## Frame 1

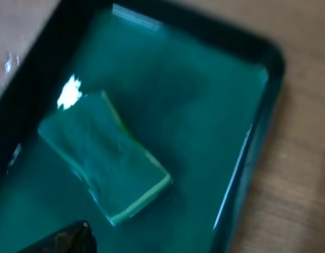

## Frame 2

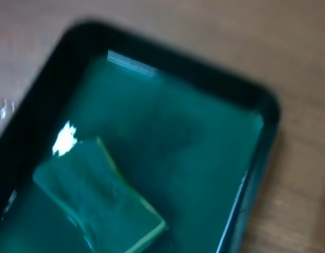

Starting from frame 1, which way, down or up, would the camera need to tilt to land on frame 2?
Up.
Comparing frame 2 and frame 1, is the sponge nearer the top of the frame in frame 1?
Yes.
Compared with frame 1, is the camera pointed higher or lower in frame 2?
Higher.
